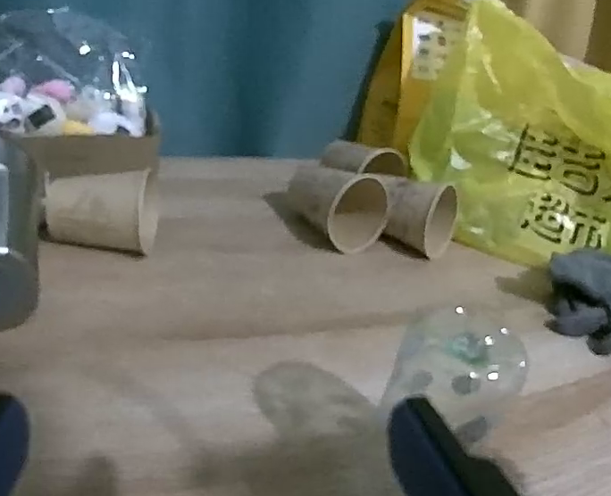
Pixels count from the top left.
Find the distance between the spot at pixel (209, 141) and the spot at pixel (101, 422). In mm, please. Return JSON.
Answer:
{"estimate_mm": 467}
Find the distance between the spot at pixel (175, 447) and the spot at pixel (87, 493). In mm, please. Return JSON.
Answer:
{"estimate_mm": 56}
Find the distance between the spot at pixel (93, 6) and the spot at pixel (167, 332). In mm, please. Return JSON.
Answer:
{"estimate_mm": 390}
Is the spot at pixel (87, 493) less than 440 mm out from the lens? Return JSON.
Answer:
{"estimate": true}
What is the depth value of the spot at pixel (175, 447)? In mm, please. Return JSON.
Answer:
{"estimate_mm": 277}
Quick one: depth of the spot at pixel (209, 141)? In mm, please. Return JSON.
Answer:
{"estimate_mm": 683}
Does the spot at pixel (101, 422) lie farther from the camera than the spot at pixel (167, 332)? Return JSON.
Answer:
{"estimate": false}
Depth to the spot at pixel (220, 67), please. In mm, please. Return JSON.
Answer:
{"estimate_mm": 643}
